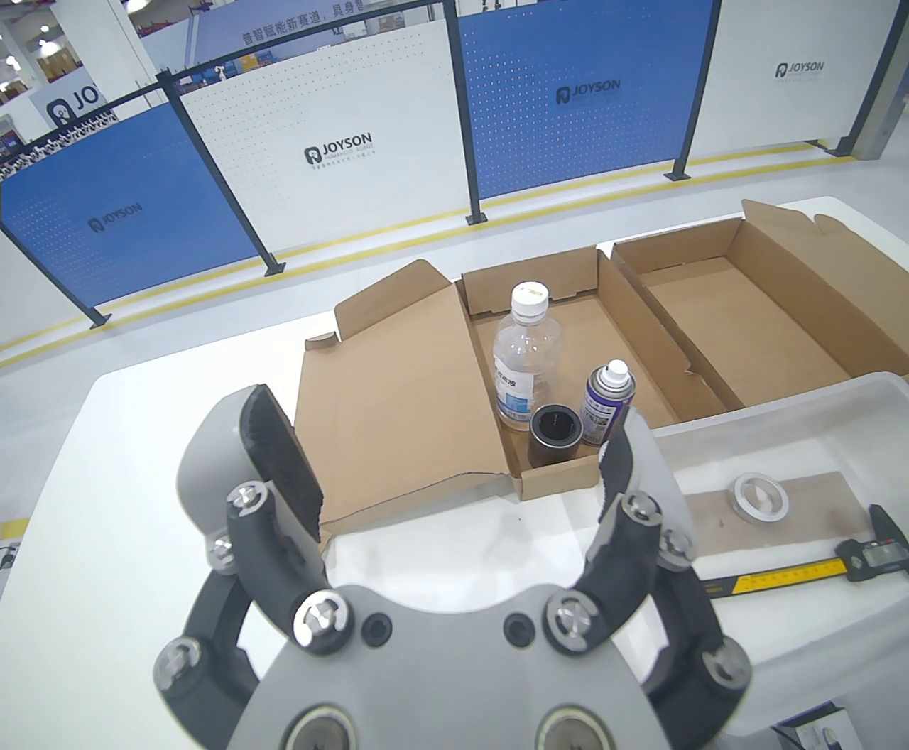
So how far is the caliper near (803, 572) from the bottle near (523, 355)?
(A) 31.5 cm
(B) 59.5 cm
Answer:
(A) 31.5 cm
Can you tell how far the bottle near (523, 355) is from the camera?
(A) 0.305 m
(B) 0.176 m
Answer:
(A) 0.305 m
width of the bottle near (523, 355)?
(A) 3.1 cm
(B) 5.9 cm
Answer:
(B) 5.9 cm
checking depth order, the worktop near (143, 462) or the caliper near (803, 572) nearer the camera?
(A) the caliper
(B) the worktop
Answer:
(A) the caliper
